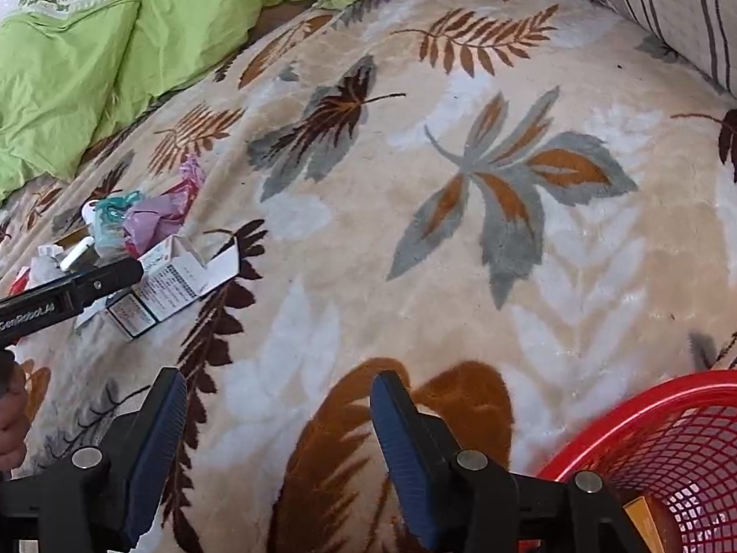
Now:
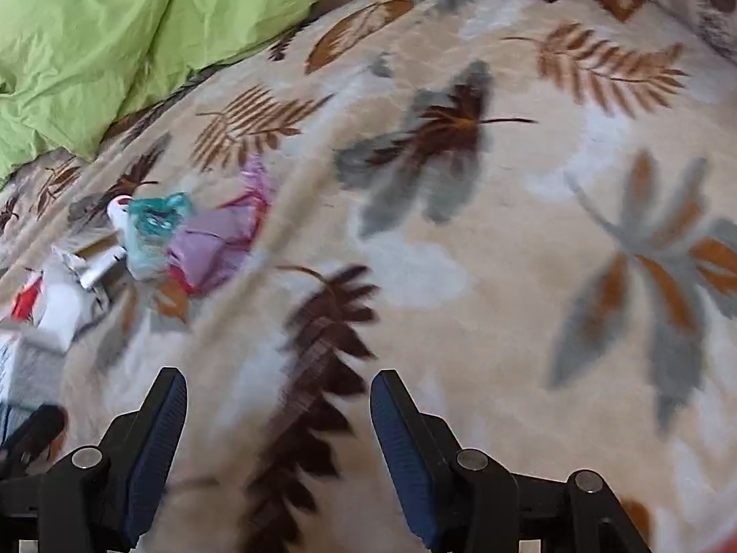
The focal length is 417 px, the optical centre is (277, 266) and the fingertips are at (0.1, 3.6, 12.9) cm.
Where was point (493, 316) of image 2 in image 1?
[350, 235]
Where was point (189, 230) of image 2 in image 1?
[136, 210]
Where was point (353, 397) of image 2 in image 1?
[246, 307]
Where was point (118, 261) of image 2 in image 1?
[89, 247]
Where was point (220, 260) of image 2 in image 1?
[159, 231]
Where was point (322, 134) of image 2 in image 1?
[239, 131]
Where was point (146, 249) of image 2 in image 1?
[108, 233]
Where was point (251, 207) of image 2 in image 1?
[185, 192]
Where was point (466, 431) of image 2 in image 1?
[323, 316]
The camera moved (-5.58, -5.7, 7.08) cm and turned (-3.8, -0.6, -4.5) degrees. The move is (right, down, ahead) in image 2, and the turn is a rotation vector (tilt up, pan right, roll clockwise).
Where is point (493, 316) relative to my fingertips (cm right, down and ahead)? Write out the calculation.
In image 1: (350, 235)
Lens distortion: too large to triangulate
Estimated depth ~ 18.2 cm
Right of the camera ~ 10.5 cm
Down from the camera ~ 2.4 cm
From the fingertips = (right, down, depth) - fingertips = (10.5, 2.4, 18.2) - (0.1, 3.6, 12.9) = (10.4, -1.2, 5.3) cm
Between the fingers? no
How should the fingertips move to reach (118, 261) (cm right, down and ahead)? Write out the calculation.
In image 1: (89, 247)
Lens distortion: small
Without the rotation = (89, 247) rotated by (3.8, 0.6, 4.5) degrees = (96, 205)
Disparity in y = 205 - 261 = -56 px
Pixels from centre = 205 - 266 = -61 px
Depth = (focal length * move down - pixels from centre * move ahead) / disparity = (417 * (-5.7) - (-61) * 7.08) / (-56) = (-2376.9 - (-431.88)) / (-56) = -1945.02 / (-56) = 34.7 cm
Right of the camera ~ -13.9 cm
Down from the camera ~ -0.5 cm
From the fingertips = (right, down, depth) - fingertips = (-13.9, -0.5, 34.7) - (0.1, 3.6, 12.9) = (-14.0, -4.1, 21.8) cm
Between the fingers? no
